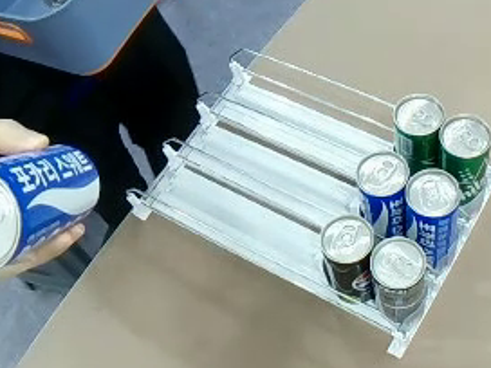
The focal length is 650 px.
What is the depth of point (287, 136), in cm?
80.7
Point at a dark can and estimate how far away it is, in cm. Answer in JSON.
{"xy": [349, 239], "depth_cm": 61.0}
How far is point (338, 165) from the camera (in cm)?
78.1
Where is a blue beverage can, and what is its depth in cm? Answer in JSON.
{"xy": [385, 172], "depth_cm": 61.5}
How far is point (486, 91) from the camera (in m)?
0.81
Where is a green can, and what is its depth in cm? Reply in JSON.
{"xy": [464, 136], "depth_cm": 62.0}
